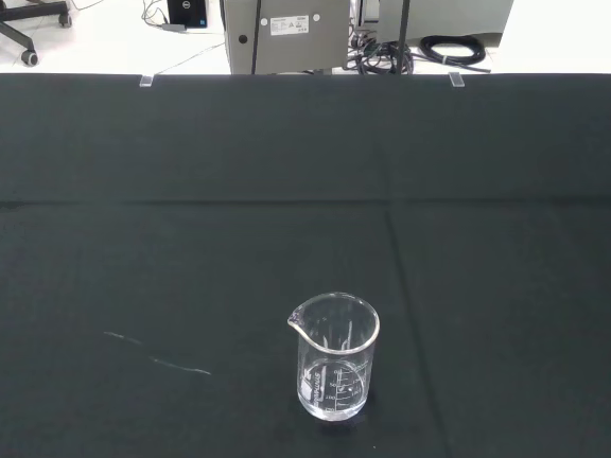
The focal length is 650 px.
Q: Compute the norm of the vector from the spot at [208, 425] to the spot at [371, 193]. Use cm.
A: 37.8 centimeters
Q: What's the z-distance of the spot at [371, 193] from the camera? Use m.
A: 0.823 meters
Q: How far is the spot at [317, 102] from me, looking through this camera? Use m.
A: 0.995 meters
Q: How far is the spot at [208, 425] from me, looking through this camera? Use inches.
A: 22.1 inches
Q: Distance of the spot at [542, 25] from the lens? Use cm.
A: 165.7 centimeters
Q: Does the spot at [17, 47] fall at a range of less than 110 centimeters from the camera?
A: no
